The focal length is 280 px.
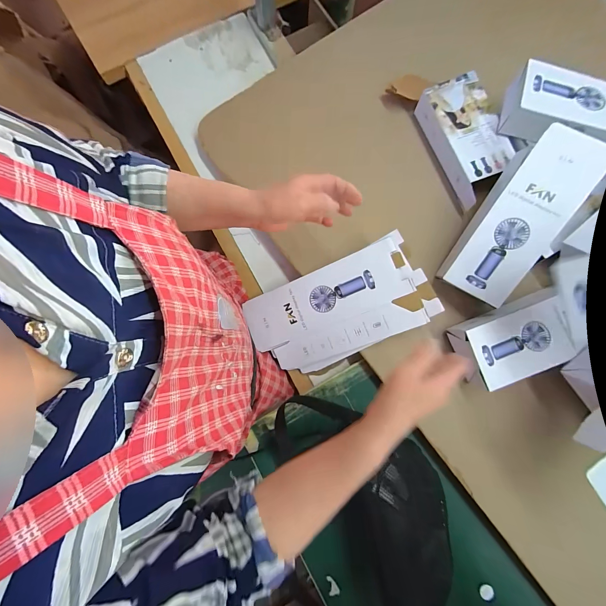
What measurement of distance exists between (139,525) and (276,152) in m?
0.624

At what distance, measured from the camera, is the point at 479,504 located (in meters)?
0.459

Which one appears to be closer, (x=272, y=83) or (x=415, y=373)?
(x=415, y=373)

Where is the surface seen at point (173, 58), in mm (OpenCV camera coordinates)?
(-274, -517, 600)

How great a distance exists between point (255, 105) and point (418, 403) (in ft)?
1.993

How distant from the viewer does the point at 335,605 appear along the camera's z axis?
0.449m

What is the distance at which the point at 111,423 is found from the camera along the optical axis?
188 mm

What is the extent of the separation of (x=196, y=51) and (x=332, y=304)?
2.048 ft

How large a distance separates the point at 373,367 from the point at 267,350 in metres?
0.192

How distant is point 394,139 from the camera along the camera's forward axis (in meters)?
0.584

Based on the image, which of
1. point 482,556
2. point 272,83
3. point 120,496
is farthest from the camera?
point 272,83

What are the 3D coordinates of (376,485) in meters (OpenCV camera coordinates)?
(0.107, 0.265, 0.413)

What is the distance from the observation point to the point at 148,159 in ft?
1.104

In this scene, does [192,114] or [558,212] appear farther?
[192,114]

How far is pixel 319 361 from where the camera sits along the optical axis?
49.7 centimetres

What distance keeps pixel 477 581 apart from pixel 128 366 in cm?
65.8

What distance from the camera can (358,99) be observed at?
57.0cm

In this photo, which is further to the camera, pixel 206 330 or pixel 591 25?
pixel 591 25

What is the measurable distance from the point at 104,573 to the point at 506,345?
1.687 feet

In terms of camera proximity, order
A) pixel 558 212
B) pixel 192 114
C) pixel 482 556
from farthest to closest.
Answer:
pixel 192 114, pixel 482 556, pixel 558 212

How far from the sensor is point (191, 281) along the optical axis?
274 millimetres

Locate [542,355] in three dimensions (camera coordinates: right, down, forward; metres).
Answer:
(0.368, 0.080, 0.437)

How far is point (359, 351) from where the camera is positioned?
0.486 m
